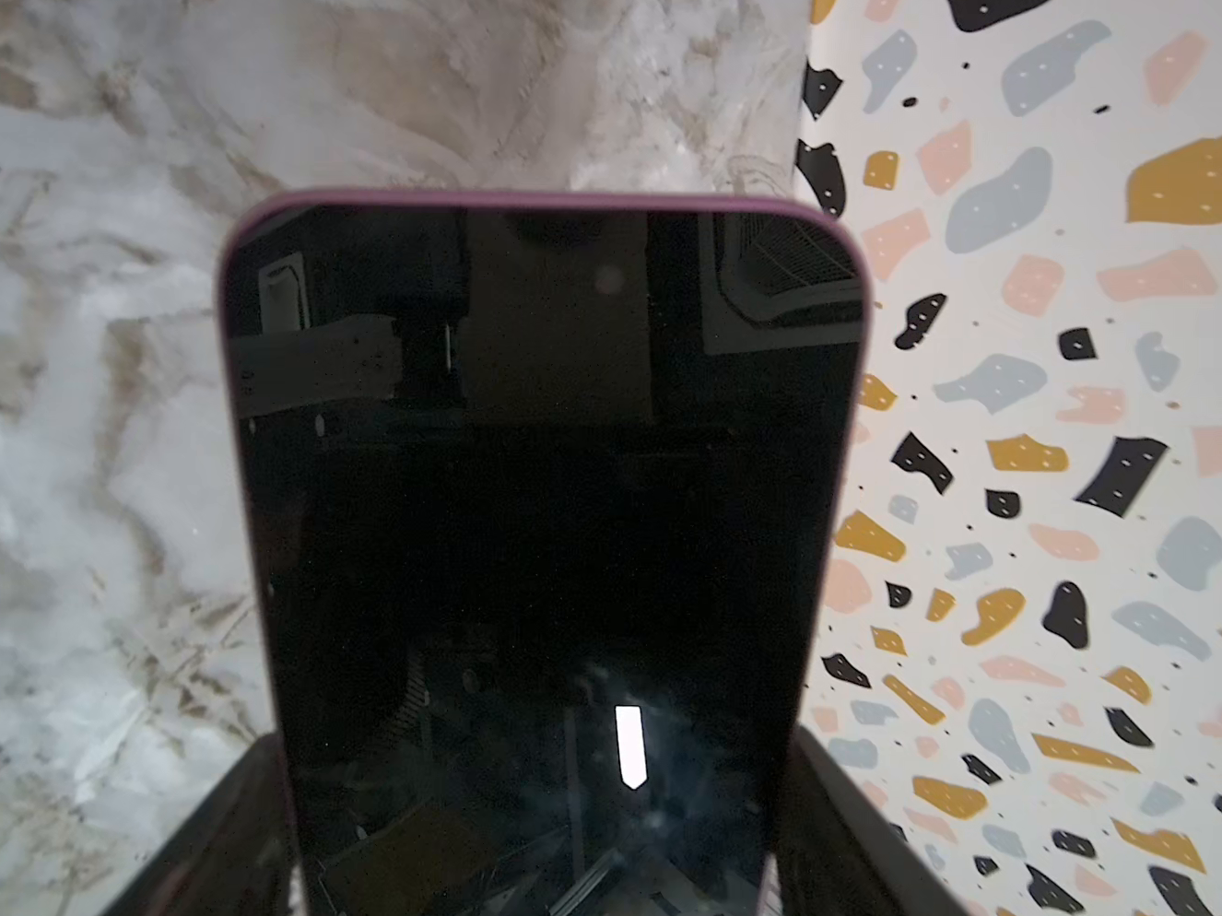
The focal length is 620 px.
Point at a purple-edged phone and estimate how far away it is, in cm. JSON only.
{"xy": [486, 479], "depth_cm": 7.1}
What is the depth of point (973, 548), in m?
0.444
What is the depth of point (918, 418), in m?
0.433
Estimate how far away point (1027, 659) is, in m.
0.449
